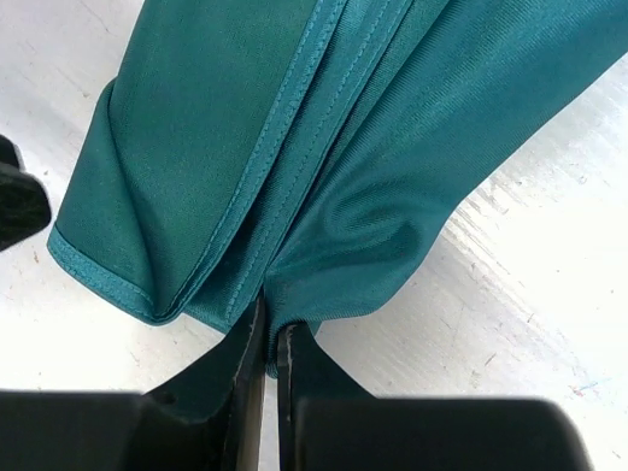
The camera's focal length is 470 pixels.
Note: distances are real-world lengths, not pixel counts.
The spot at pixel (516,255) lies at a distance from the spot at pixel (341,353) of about 68 millimeters.
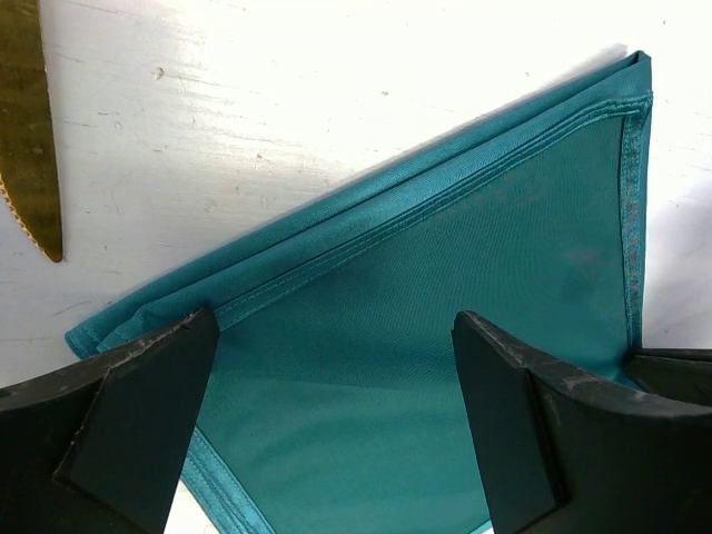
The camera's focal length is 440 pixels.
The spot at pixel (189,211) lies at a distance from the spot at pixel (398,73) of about 85 millimeters.
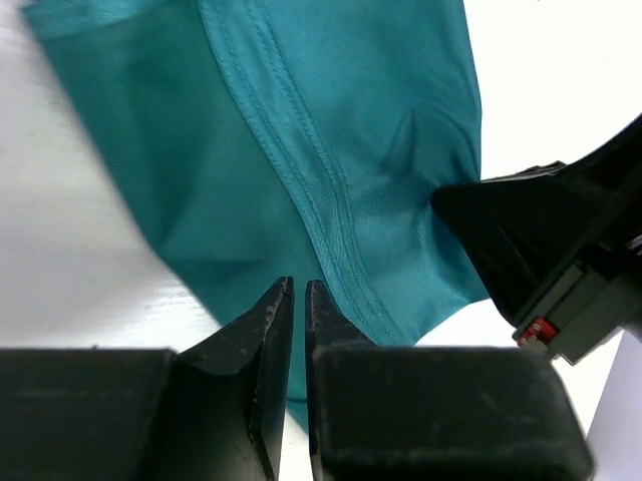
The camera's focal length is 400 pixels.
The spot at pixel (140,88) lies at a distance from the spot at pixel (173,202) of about 42 millimeters.
